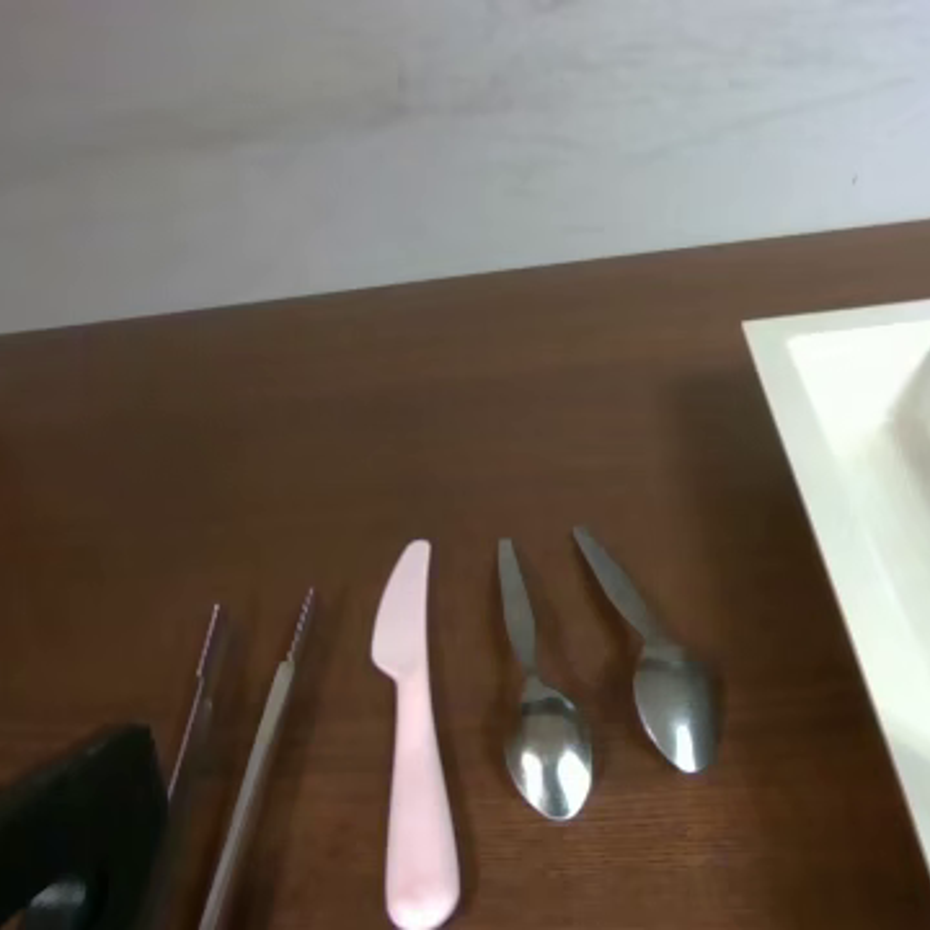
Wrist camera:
> If the items were numbered upward starting from the bottom of the picture, which of the pink knife at pixel x=422, y=861 or the utensil at pixel x=670, y=683 gets the smaller number?
1) the pink knife
2) the utensil
1) the pink knife
> If the pink knife at pixel x=422, y=861 is struck on the side facing away from the utensil at pixel x=670, y=683, which way does it get knocked from the camera's view, right or left?
1) left
2) right
2) right
> To shift a digital zoom from framing the pink knife at pixel x=422, y=861 to framing the utensil at pixel x=670, y=683, which horizontal direction must the view pan in the image, right or left?
1) right
2) left
1) right
